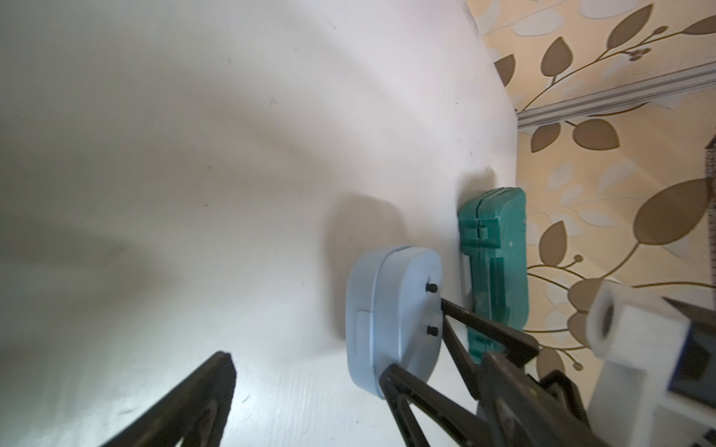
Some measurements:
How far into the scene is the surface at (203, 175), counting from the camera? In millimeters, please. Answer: 127
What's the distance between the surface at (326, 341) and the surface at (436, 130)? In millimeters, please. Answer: 261
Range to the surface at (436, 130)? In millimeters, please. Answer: 314
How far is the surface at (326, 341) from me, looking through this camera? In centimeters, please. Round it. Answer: 19
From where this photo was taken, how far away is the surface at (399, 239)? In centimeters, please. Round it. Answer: 25
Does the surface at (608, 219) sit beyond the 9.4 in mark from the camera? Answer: Yes.
